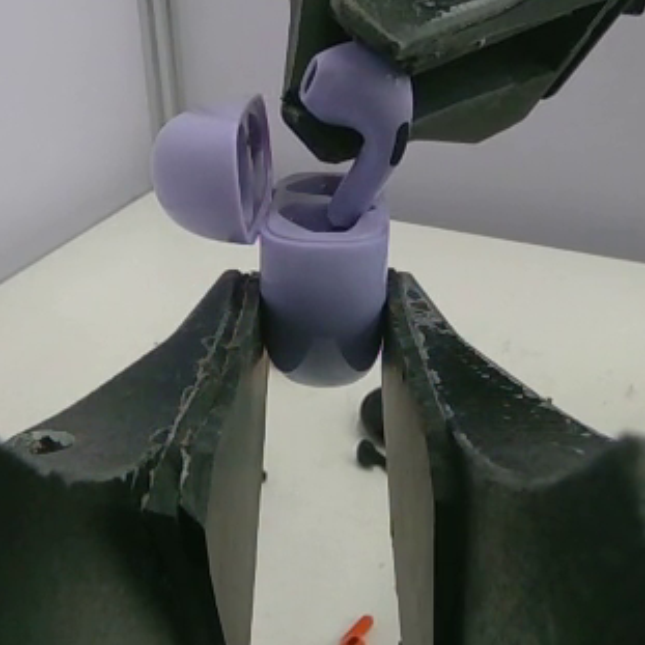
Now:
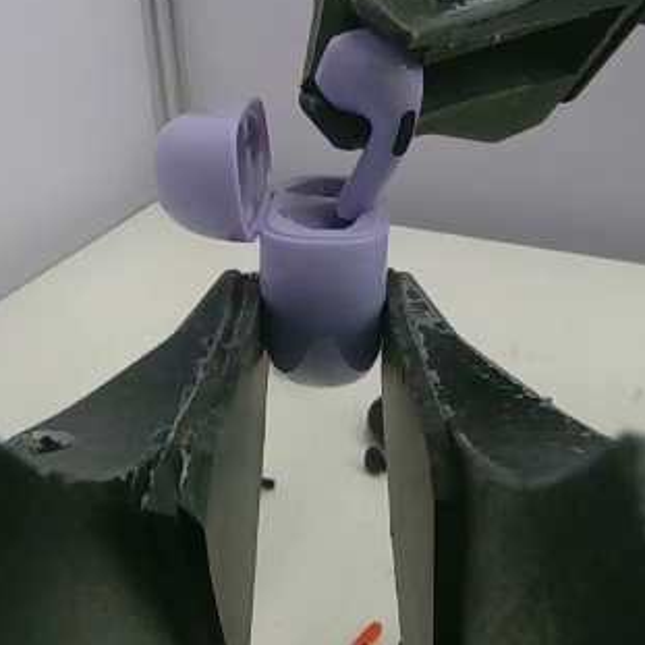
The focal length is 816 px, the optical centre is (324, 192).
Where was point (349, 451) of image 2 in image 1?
[343, 444]
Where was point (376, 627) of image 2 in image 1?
[367, 620]
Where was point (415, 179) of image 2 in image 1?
[413, 176]
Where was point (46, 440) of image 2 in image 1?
on the gripper
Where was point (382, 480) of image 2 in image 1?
[380, 477]
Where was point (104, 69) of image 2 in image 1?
[101, 62]
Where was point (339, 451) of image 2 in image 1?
[333, 445]
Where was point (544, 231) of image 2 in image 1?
[539, 229]
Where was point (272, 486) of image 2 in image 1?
[266, 480]
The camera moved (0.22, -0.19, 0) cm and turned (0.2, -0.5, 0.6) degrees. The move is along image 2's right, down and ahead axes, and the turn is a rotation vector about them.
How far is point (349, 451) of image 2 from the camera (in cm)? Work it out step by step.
Match in image 1: (343, 444)
Lens distortion: small
With the camera's turn undone = (343, 444) rotated by (-0.2, 0.5, -0.6) degrees = (353, 447)
Parallax in x = 353 - 349 = 4 px, too small to triangulate
Estimated depth ≈ 52.8 cm
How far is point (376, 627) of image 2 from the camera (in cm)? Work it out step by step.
Match in image 1: (367, 620)
Lens distortion: small
With the camera's turn undone = (367, 620) rotated by (-0.2, 0.5, -0.6) degrees = (379, 623)
Parallax in y = 623 - 627 = -4 px, too small to triangulate
Estimated depth ≈ 40.2 cm
